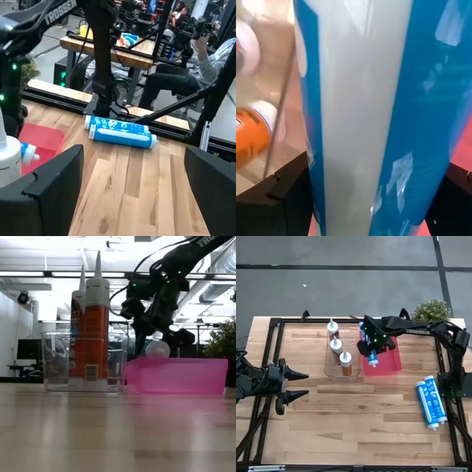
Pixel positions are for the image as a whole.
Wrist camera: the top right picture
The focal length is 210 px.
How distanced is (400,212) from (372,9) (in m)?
0.057

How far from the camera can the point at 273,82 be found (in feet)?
0.656

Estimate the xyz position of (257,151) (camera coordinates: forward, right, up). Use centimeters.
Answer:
(17.8, -8.3, -2.8)

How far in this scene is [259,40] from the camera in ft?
0.618

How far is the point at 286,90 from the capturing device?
19.8cm

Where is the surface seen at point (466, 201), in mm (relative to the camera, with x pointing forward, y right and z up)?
(62, 33, -24)

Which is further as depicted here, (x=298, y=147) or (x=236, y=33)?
(x=298, y=147)

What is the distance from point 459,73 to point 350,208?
0.162ft

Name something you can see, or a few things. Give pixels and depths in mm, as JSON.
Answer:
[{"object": "blue-and-white tube", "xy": [375, 98], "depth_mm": 50}]

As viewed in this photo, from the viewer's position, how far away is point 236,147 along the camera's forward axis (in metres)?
0.156

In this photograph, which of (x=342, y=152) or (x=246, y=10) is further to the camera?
(x=246, y=10)

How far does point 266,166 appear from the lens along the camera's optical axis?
0.246m

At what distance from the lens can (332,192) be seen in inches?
2.61

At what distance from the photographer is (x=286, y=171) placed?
0.243ft

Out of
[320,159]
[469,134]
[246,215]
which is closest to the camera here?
[246,215]

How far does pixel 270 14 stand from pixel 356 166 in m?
0.170

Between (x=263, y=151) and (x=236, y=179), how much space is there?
0.420 ft

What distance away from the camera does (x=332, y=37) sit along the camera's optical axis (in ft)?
0.154
